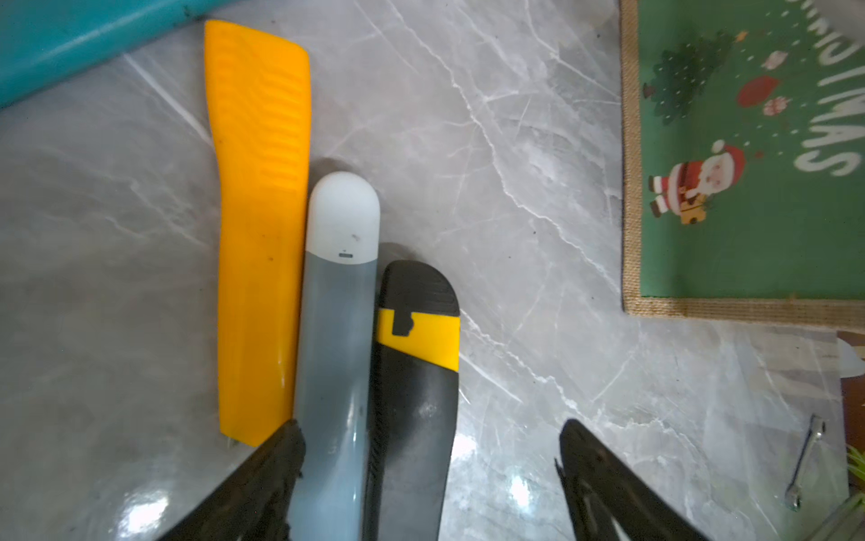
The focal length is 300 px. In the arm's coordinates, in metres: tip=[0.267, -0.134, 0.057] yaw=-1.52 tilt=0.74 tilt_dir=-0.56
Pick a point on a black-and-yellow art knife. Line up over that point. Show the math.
Black-and-yellow art knife: pixel (411, 398)
Where the gripper would land: (394, 408)
Error right in the picture ≈ 0.006 m
Error up in the picture ≈ 0.004 m
Picture right, in the arm's axes = (cos(yaw), sin(yaw)) = (cos(-1.52), sin(-1.52)) = (0.051, -0.999)
Picture up, in the arm's axes = (-sin(yaw), cos(yaw)) = (0.999, 0.051)
Move = error right × picture right + error up × picture up = 0.006 × (0.051, -0.999) + 0.004 × (0.999, 0.051) = (0.004, -0.006) m
Target = tip + move = (0.267, -0.134) + (0.004, -0.006) = (0.271, -0.140) m
Length of the move = √(0.004² + (-0.006)²) = 0.007 m
Lined up to begin with (within 0.02 m)? 0.007 < 0.02, so yes
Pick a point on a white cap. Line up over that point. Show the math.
White cap: pixel (343, 217)
Where the gripper would land: (394, 408)
Error right in the picture ≈ -0.023 m
Error up in the picture ≈ 0.071 m
Picture right, in the arm's axes = (cos(yaw), sin(yaw)) = (cos(-1.52), sin(-1.52)) = (0.051, -0.999)
Picture up, in the arm's axes = (-sin(yaw), cos(yaw)) = (0.999, 0.051)
Move = error right × picture right + error up × picture up = -0.023 × (0.051, -0.999) + 0.071 × (0.999, 0.051) = (0.070, 0.027) m
Target = tip + move = (0.267, -0.134) + (0.070, 0.027) = (0.337, -0.107) m
Length of the move = √(0.070² + 0.027²) = 0.075 m
Lined up to begin with (within 0.02 m)? 0.075 ≥ 0.02, so no
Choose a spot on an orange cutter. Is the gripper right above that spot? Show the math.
Orange cutter: pixel (259, 235)
Where the gripper would land: (394, 408)
Error right in the picture ≈ -0.052 m
Error up in the picture ≈ 0.063 m
Picture right, in the arm's axes = (cos(yaw), sin(yaw)) = (cos(-1.52), sin(-1.52)) = (0.051, -0.999)
Picture up, in the arm's axes = (-sin(yaw), cos(yaw)) = (0.999, 0.051)
Move = error right × picture right + error up × picture up = -0.052 × (0.051, -0.999) + 0.063 × (0.999, 0.051) = (0.060, 0.055) m
Target = tip + move = (0.267, -0.134) + (0.060, 0.055) = (0.327, -0.079) m
Length of the move = √(0.060² + 0.055²) = 0.081 m
Lined up (within 0.02 m)? 0.081 ≥ 0.02, so no
